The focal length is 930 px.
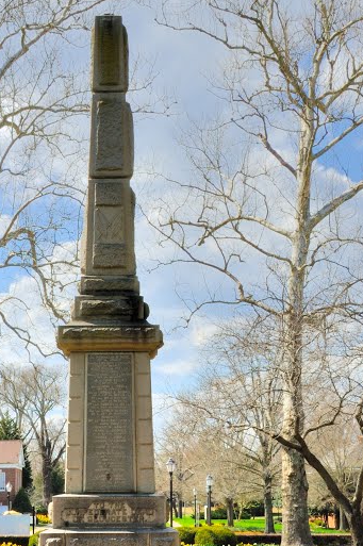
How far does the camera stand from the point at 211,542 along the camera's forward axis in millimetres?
30320

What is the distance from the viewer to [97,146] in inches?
539

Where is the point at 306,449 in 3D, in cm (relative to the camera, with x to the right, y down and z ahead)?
(284, 404, 2120)

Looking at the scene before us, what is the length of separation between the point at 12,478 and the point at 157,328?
65232mm

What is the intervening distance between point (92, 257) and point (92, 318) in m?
1.04

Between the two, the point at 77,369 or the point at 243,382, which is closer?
the point at 77,369

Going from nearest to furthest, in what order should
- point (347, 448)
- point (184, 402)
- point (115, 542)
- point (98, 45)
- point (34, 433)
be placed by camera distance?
1. point (115, 542)
2. point (98, 45)
3. point (184, 402)
4. point (347, 448)
5. point (34, 433)

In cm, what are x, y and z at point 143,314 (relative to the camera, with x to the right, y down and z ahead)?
(-54, 58, 1296)

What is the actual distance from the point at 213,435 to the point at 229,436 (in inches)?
98.0

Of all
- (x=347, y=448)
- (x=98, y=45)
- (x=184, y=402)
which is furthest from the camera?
(x=347, y=448)

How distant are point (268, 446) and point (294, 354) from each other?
80.9 ft

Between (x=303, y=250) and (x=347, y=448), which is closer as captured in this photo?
(x=303, y=250)

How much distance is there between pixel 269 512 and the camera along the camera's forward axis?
49.7 meters

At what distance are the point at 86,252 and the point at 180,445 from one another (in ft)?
173

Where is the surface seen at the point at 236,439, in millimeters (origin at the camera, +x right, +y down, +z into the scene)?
(1737, 5213, 29005)

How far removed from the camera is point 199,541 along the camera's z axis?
30468 millimetres

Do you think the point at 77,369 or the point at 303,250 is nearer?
the point at 77,369

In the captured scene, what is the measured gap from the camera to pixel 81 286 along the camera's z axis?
13250mm

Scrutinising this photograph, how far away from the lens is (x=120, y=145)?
13.7 metres

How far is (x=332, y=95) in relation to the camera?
29.7m

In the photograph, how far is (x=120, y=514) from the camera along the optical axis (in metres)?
12.0

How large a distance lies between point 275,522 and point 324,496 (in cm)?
1108

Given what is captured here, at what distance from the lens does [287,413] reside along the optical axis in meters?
24.3
